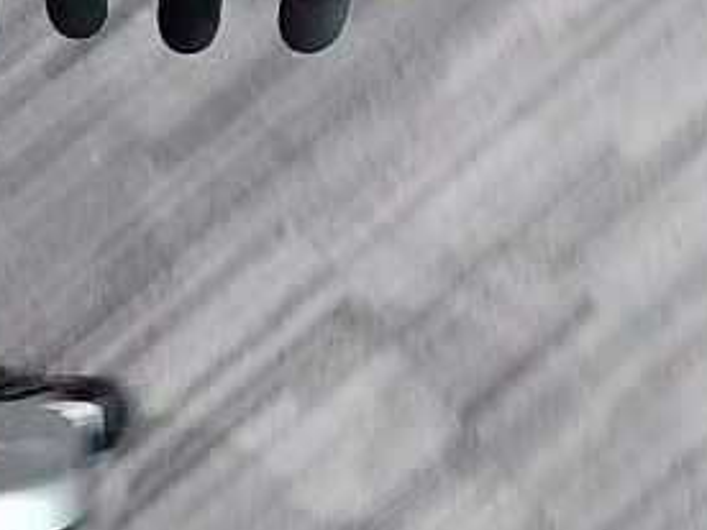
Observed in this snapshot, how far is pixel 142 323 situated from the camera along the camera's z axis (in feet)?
2.026

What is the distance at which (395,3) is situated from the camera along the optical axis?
2.329 feet

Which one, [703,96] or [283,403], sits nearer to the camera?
[283,403]

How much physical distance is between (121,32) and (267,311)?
0.871ft

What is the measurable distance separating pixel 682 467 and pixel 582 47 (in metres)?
0.334

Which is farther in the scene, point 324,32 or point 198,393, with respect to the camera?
point 198,393

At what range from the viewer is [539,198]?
2.308 feet

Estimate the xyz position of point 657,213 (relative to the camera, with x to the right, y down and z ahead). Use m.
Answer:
(0.227, -0.042, 0.720)

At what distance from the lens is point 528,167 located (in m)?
0.706

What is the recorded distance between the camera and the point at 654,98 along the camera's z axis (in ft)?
2.416

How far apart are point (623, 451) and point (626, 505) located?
3.8 centimetres

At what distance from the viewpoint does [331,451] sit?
2.105 feet

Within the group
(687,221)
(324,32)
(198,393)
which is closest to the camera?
(324,32)

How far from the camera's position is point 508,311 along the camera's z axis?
2.247 feet

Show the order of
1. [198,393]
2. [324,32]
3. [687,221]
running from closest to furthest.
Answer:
1. [324,32]
2. [198,393]
3. [687,221]

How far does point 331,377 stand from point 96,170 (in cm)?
24.9

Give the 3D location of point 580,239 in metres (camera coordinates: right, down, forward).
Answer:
(0.169, -0.021, 0.705)

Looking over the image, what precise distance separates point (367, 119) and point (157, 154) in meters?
0.176

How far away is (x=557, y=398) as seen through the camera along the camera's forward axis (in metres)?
0.684

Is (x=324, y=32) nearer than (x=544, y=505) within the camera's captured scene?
Yes

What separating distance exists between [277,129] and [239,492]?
11.42 inches

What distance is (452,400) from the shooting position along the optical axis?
666 millimetres

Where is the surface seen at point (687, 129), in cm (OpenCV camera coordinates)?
(25.6, -11.0, 73.7)
